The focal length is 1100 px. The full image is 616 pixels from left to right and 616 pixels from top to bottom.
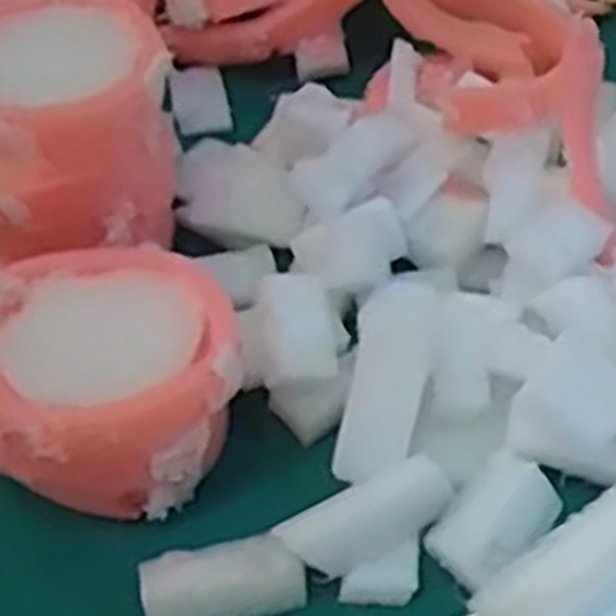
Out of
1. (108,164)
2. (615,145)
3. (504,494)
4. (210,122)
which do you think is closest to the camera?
(504,494)

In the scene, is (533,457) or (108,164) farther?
(108,164)

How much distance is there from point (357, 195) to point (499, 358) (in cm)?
12.7

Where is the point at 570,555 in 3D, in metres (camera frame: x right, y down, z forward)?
(0.102, 0.096, 0.415)

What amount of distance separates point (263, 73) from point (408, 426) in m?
0.320

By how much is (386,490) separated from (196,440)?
0.078m

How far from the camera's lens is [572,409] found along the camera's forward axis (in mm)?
450

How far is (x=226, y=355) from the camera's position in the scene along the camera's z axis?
1.393ft

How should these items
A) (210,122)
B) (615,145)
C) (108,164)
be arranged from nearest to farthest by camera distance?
(108,164)
(615,145)
(210,122)

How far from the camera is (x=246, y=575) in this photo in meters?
0.426

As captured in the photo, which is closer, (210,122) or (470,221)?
(470,221)

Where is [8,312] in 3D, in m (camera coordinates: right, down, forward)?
(-0.119, 0.002, 0.464)

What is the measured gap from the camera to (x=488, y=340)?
0.461 metres

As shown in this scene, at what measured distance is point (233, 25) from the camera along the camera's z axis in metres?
0.660

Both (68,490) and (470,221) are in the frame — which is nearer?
(68,490)

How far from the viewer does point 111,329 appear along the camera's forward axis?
1.498 feet

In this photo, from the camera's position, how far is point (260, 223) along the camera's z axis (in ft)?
1.794

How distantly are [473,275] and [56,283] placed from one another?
0.207 m

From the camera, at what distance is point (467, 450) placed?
473 mm

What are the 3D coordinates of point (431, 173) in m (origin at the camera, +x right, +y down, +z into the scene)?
(0.064, -0.069, 0.566)

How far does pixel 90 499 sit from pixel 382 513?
12.0 centimetres

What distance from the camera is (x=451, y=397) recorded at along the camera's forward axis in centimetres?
46.4

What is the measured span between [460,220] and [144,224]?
0.153 metres
